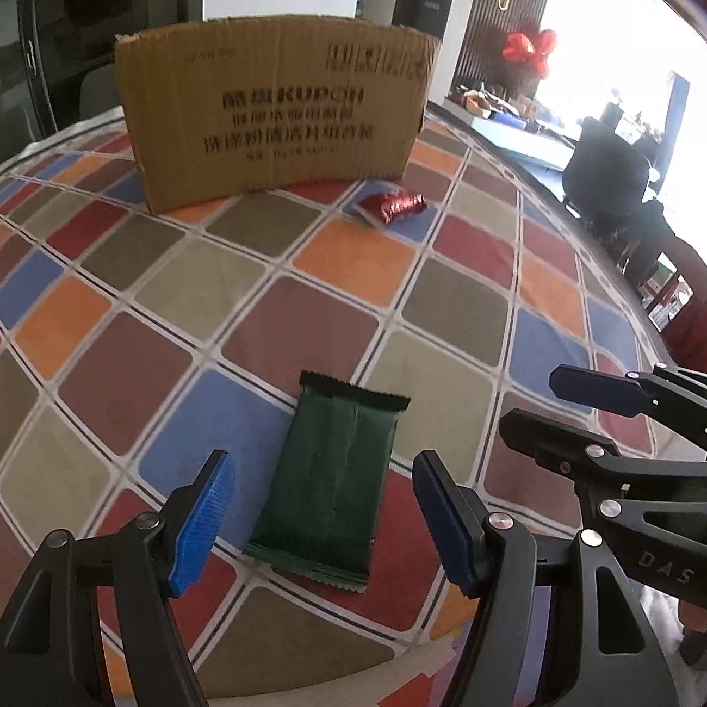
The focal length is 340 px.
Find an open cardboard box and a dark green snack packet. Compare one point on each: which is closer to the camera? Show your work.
Open cardboard box: at (272, 103), depth ~ 17.5 cm
Dark green snack packet: at (336, 479), depth ~ 13.5 cm
Comparison: 13.5 < 17.5
Answer: dark green snack packet
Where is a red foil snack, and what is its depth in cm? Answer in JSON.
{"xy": [393, 204], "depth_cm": 22.4}
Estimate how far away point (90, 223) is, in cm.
22.1
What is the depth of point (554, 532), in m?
0.13
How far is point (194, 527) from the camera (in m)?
0.07
